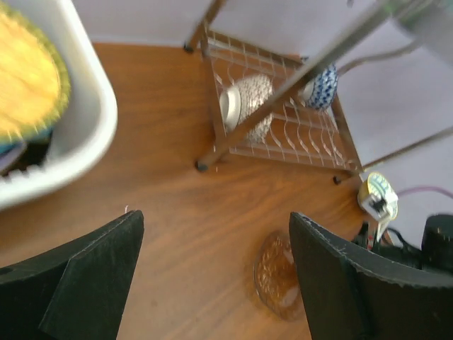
side offset the plastic bin near (x=96, y=120) = Left by 12.3 centimeters.
end effector lateral offset to the amber plate near (x=274, y=268) = Right by 8.6 centimeters.
the amber plate near (x=274, y=268) camera depth = 49.1 centimeters.
the plastic bin near (x=96, y=120) camera distance = 26.9 centimeters.
